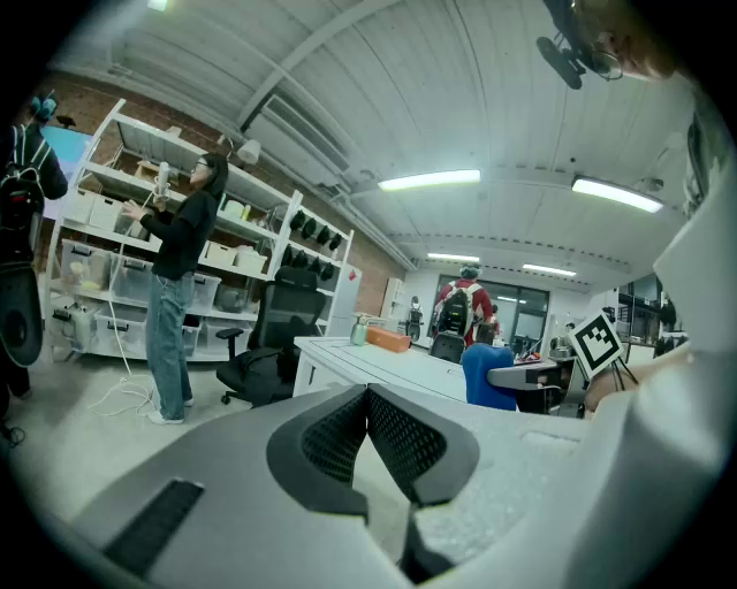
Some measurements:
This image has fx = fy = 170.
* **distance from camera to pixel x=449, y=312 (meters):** 1.60
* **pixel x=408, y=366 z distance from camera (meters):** 0.67
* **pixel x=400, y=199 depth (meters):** 2.84
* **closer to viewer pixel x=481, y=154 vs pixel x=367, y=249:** pixel x=481, y=154
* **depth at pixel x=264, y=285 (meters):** 1.27
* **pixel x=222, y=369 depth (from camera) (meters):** 0.80
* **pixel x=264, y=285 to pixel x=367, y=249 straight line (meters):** 3.02
